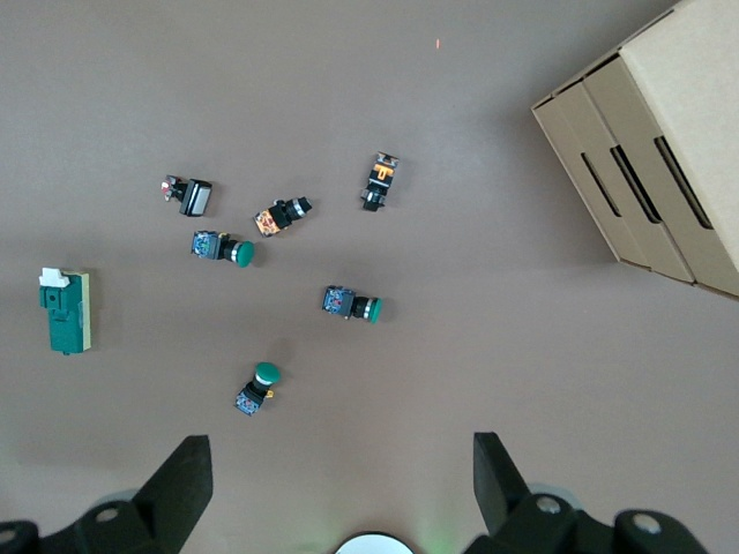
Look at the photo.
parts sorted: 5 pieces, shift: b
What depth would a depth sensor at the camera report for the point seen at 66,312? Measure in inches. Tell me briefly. Estimated at 25.3 inches.
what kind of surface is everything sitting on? it's all on a plain, smooth greyish surface.
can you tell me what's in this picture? a top-down view with dark gripper fingers at the bottom, several small dark parts scattered about, some with teal caps, a teal block-like piece on the left and a beige box with dark slots on the right.
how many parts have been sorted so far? 5 pieces have been sorted so far.
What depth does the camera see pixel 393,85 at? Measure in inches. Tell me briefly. The camera is 23.1 inches from pixel 393,85.
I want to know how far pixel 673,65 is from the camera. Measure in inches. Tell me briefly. It's roughly 13.1 inches from the lens.
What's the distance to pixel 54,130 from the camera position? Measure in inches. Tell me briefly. Pixel 54,130 sits about 24.9 inches away.
